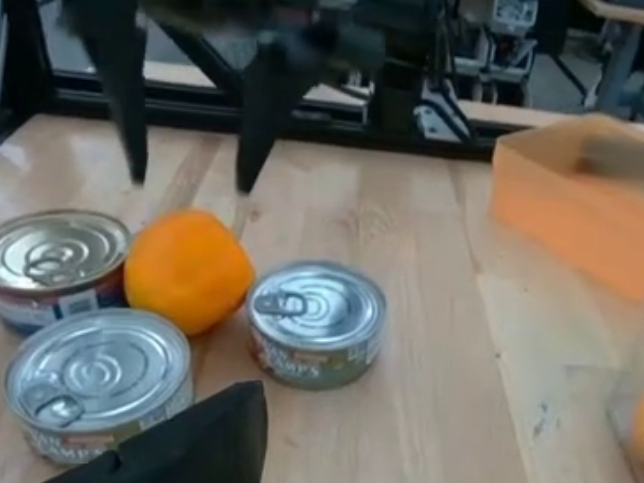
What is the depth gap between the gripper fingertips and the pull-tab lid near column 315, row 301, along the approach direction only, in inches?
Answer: 9.1 in in the pointing direction.
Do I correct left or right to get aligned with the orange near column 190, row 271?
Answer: left
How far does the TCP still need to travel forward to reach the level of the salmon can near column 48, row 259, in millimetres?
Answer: 226 mm.
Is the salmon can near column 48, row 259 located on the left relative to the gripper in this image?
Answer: Yep
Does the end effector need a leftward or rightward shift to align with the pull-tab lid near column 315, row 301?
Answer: Left, as far as I can tell.
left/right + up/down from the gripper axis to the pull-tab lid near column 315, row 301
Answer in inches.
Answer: Move the gripper 2.5 in left and 2.6 in down.
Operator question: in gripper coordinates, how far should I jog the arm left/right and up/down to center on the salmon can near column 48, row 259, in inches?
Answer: The sideways and vertical offset from the gripper's axis to the salmon can near column 48, row 259 is 8.6 in left and 1.5 in down.
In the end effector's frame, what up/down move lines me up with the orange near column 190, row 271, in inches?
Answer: The up/down move of the end effector in its own frame that lines it up with the orange near column 190, row 271 is 1.6 in down.
